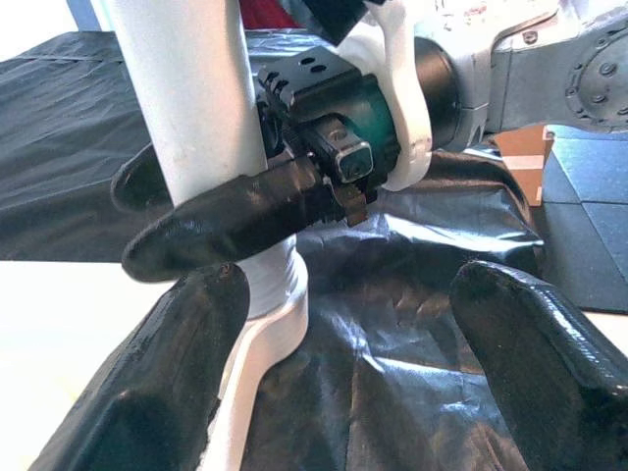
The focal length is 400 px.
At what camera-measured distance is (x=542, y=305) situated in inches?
2.88

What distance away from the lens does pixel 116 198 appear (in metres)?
0.16

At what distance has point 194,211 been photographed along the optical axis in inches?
5.12

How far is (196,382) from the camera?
0.235 feet

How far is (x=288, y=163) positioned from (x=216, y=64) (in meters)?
0.04

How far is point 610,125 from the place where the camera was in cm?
15.4

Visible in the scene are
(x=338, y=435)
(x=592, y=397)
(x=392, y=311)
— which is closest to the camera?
(x=592, y=397)

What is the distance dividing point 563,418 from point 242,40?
131mm

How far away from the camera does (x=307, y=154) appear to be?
0.459 feet

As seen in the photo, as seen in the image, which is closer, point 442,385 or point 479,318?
point 479,318

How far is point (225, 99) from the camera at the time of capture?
0.13 metres

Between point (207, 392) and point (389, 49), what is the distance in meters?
0.12

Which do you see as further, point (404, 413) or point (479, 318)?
point (404, 413)

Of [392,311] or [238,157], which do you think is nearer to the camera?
[238,157]

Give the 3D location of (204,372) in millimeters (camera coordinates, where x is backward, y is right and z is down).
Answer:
(-75, -22, 25)

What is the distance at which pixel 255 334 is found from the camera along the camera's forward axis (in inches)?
6.99

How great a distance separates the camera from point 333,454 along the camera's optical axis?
17.0 centimetres

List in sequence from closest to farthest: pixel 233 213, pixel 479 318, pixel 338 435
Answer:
pixel 479 318
pixel 233 213
pixel 338 435

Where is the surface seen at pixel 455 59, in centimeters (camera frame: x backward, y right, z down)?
(-14.6, 5.0, -6.6)

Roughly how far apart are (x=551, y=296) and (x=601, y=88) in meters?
0.11

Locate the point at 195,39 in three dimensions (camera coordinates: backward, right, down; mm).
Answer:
(-122, -38, -61)

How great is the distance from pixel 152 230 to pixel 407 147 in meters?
0.09

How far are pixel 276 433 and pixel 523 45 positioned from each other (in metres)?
0.19
